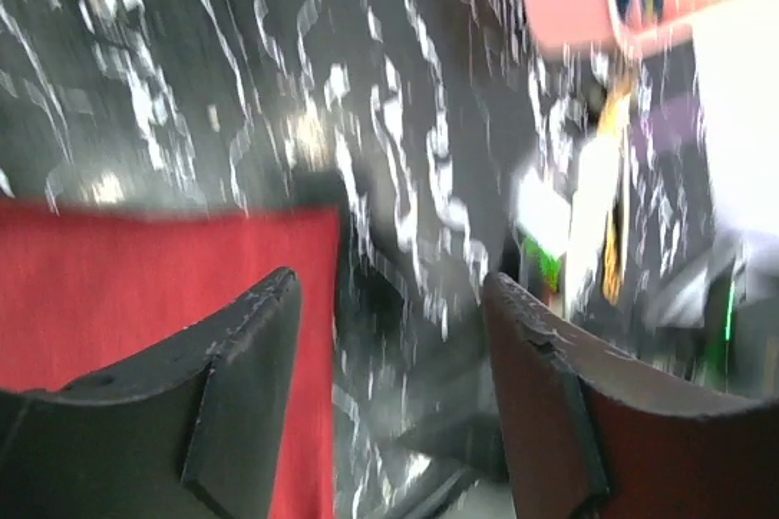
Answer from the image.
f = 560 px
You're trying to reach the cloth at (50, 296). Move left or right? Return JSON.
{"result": "left"}
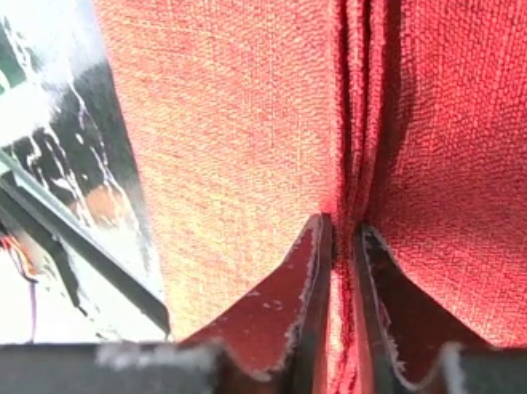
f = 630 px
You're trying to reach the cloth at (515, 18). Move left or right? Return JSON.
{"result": "right"}
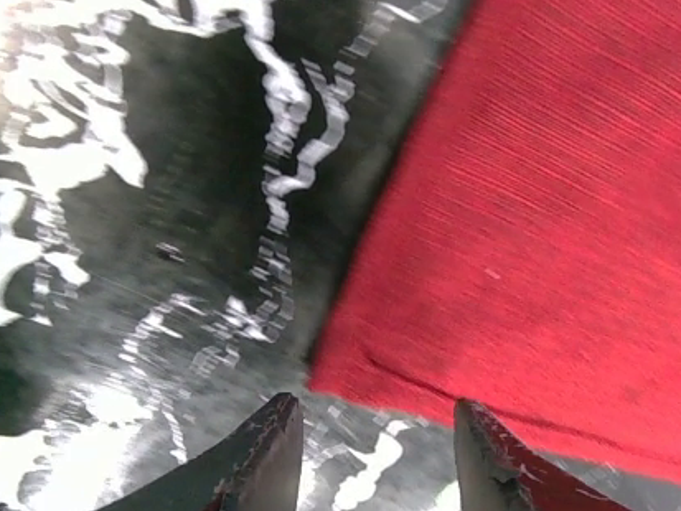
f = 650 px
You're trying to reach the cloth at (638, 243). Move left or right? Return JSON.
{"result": "right"}
